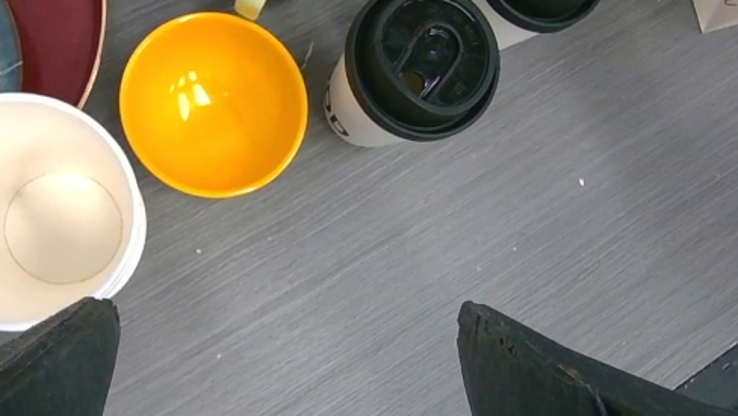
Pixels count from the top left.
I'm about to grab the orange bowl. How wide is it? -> The width of the orange bowl is 0.110 m.
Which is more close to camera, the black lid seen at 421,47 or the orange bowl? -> In the depth comparison of the black lid seen at 421,47 and the orange bowl, the closer one is the black lid.
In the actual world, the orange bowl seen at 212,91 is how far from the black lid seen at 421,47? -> Taking depth into account, the orange bowl seen at 212,91 and the black lid seen at 421,47 are 0.143 m apart.
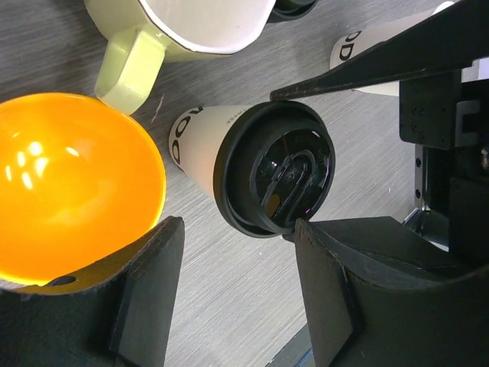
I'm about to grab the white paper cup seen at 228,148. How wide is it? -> The width of the white paper cup seen at 228,148 is 0.105 m.
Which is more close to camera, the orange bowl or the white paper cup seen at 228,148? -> In the depth comparison of the orange bowl and the white paper cup seen at 228,148, the closer one is the white paper cup.
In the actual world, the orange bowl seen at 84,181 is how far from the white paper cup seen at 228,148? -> Taking depth into account, the orange bowl seen at 84,181 and the white paper cup seen at 228,148 are 0.110 m apart.
